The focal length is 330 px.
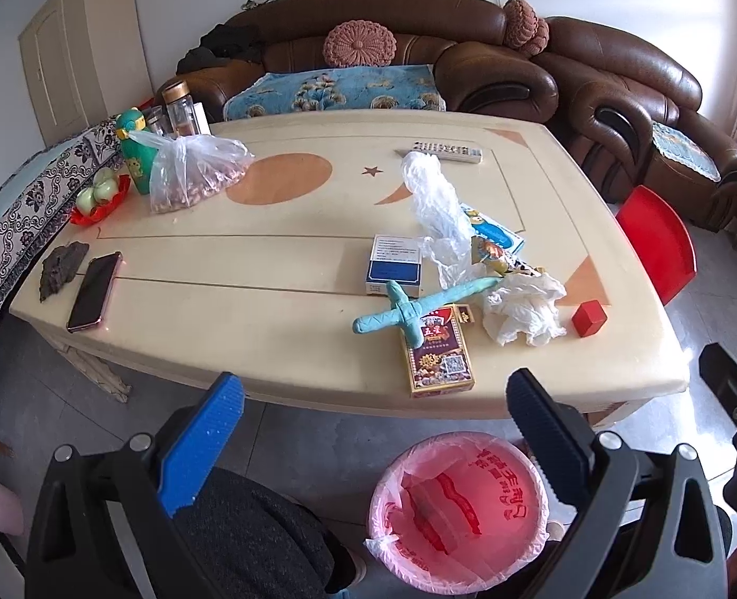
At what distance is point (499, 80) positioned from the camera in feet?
3.133

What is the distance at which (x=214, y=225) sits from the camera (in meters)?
0.482

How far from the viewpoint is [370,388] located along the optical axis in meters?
0.304

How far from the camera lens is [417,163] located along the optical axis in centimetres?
38.7

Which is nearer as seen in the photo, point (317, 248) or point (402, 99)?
point (317, 248)

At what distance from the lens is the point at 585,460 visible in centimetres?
6.4

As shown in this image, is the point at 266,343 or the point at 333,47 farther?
the point at 333,47

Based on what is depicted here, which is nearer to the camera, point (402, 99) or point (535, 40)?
point (402, 99)

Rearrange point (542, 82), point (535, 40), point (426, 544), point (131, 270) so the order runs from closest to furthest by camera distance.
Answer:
point (131, 270)
point (426, 544)
point (542, 82)
point (535, 40)

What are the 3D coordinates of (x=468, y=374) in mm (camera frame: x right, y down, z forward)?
(91, 69, 280)

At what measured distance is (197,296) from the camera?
1.271 ft

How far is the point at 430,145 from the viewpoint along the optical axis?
589 mm

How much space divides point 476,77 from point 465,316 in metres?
1.115

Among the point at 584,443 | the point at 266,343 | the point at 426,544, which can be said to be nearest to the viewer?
the point at 584,443

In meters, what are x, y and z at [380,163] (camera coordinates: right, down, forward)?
(0.022, -0.256, 0.577)

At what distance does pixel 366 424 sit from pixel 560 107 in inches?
57.29

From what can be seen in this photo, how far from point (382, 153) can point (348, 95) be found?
717mm

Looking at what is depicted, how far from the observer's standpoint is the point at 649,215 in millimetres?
497

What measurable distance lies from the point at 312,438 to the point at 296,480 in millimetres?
111

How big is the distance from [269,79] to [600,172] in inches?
67.28

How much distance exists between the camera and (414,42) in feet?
4.234

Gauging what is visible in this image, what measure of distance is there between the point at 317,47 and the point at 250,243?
154.1 cm

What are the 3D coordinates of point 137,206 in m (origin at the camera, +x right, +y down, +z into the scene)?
(-0.512, -0.197, 0.561)
